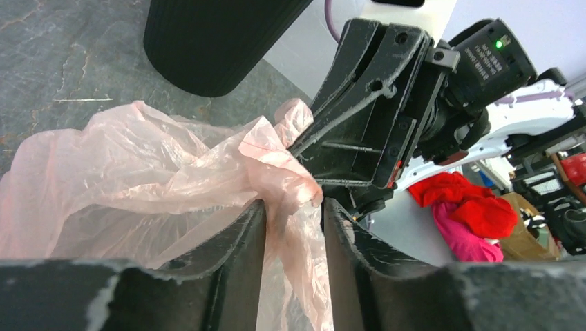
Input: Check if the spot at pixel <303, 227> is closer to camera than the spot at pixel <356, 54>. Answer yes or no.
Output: Yes.
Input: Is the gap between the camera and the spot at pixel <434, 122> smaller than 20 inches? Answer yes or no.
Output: Yes.
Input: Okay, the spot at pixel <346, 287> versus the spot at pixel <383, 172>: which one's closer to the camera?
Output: The spot at pixel <346, 287>.
